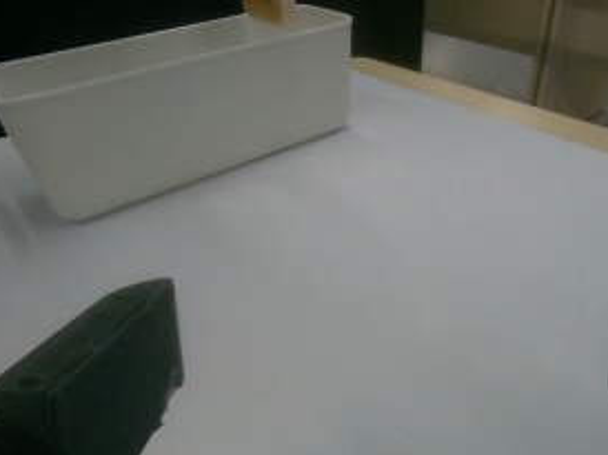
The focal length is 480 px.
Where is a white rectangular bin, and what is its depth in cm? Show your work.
Location: (134, 114)
Edges: (17, 146), (348, 79)
Apparent span = sqrt((348 - 17)^2 + (146 - 79)^2) = 338 px
Physical span ≈ 25.6 cm
Distance from the camera = focal length * physical span / apparent span = 480 * 25.6 / 338 = 36.4 cm
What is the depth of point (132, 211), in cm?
36.3
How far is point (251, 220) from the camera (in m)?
0.34
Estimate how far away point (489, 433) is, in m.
0.21
